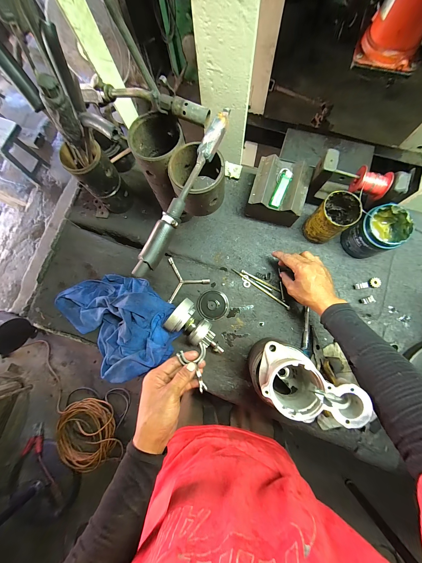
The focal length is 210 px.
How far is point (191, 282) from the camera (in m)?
0.52
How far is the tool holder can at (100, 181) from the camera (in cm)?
48.2
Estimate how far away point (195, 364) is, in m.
0.37
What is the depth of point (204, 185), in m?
0.32
